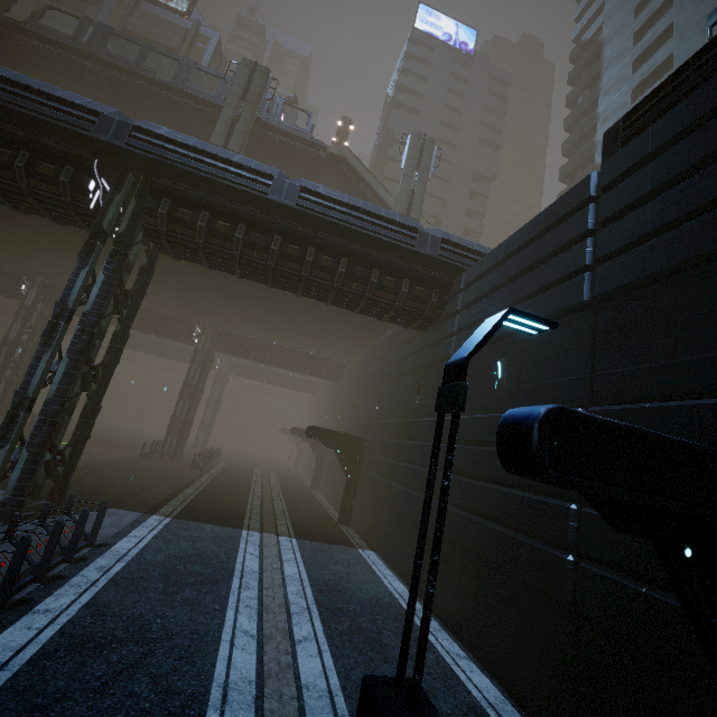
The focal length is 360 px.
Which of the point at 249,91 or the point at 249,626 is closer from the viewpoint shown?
the point at 249,626

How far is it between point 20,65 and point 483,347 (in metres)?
39.0

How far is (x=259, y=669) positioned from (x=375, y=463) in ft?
40.6

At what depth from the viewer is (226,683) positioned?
5949 millimetres

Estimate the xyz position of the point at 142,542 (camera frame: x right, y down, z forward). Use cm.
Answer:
(-671, 574, 1116)

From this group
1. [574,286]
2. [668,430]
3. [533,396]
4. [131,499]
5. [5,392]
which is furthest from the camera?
[5,392]

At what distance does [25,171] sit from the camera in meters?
12.0

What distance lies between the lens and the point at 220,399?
47.4 metres

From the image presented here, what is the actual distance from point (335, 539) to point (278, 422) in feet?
179

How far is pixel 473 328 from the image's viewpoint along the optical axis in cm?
1249

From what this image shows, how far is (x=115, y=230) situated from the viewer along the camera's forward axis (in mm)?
14750

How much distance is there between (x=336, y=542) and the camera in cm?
1612

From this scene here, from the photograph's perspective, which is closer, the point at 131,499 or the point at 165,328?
the point at 131,499

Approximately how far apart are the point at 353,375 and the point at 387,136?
36388 millimetres

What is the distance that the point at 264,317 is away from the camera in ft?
87.2

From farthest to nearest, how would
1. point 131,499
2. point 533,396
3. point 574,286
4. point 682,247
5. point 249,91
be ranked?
1. point 249,91
2. point 131,499
3. point 533,396
4. point 574,286
5. point 682,247

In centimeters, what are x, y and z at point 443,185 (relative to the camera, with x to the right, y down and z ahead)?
(1147, -2348, 4862)

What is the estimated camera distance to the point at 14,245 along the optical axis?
76.4ft

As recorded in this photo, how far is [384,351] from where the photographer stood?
22.7 m

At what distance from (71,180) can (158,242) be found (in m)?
3.07

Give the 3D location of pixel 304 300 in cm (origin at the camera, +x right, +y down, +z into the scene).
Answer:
(-328, -349, 2166)

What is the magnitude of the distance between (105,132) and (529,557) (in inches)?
697

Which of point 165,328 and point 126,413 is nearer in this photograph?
point 165,328
